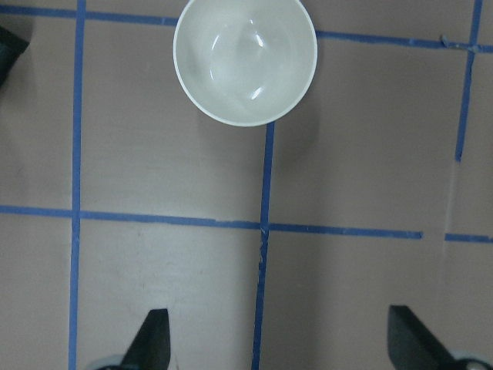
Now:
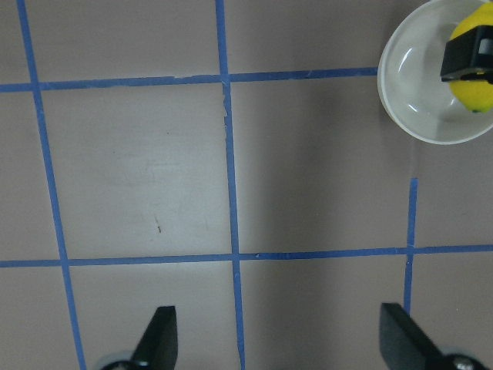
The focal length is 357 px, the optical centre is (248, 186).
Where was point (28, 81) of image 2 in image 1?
[70, 208]
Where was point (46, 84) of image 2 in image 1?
[87, 213]
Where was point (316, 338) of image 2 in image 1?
out of view
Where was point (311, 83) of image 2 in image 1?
[346, 240]
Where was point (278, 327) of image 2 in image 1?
out of view
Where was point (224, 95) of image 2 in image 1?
[261, 242]
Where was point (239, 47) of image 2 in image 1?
[282, 200]
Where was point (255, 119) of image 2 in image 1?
[288, 267]
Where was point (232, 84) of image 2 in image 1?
[270, 232]
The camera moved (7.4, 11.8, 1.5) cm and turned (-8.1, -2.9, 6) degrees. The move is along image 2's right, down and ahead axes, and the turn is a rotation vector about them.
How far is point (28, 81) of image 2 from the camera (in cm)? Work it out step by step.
In image 1: (70, 208)
Lens distortion: small
Corrected for the turn = (70, 208) rotated by (8.1, 2.9, -6) degrees = (93, 175)
Disparity in y = 175 - 81 = 94 px
Pixels from centre = 175 - 186 = -11 px
Depth = (focal length * move down - pixels from centre * move ahead) / disparity = (357 * 11.8 - (-11) * 1.5) / 94 = (4212.6 - (-16.5)) / 94 = 4229.1 / 94 = 45.0 cm
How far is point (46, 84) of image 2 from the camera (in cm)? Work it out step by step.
In image 1: (87, 213)
Lens distortion: small
Corrected for the turn = (87, 213) rotated by (8.1, 2.9, -6) degrees = (110, 178)
Disparity in y = 178 - 84 = 94 px
Pixels from centre = 178 - 186 = -8 px
Depth = (focal length * move down - pixels from centre * move ahead) / disparity = (357 * 11.8 - (-8) * 1.5) / 94 = (4212.6 - (-12)) / 94 = 4224.6 / 94 = 44.9 cm
